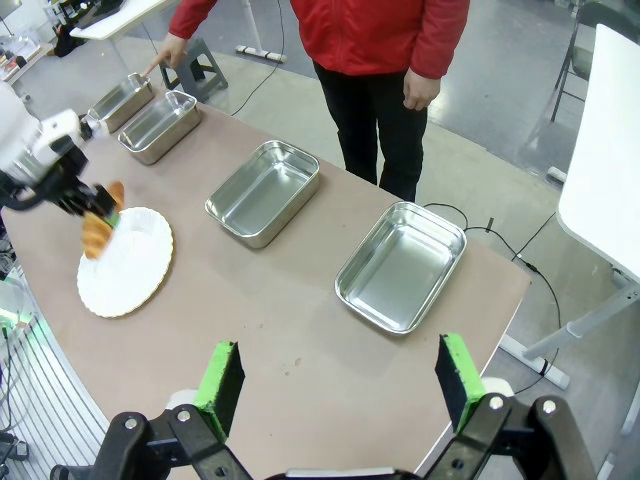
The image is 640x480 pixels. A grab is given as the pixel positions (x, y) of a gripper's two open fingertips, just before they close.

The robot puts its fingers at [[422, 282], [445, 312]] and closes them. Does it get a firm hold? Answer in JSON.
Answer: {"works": true}

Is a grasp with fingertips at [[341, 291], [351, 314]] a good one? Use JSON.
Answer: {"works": false, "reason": "too_narrow"}

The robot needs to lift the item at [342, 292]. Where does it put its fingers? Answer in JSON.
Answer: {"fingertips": [[371, 220], [395, 236]]}

